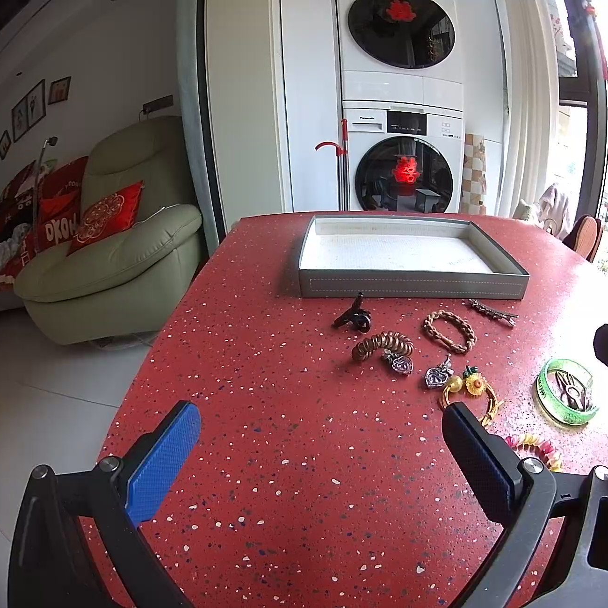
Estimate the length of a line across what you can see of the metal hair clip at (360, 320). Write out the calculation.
True size ~ 2.8 cm
Edges: (347, 309), (370, 329)
Apparent size = sqrt((370 - 347)**2 + (329 - 309)**2) = 30 px
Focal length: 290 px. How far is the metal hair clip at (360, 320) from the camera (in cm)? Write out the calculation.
Distance from the camera = focal length * true size / apparent size = 290 * 2.8 / 30 = 27.1 cm
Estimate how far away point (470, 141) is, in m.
1.13
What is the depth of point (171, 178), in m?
1.18
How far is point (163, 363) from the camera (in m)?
0.26
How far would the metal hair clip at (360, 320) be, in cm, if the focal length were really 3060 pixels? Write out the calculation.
Distance from the camera = focal length * true size / apparent size = 3060 * 2.8 / 30 = 285.6 cm
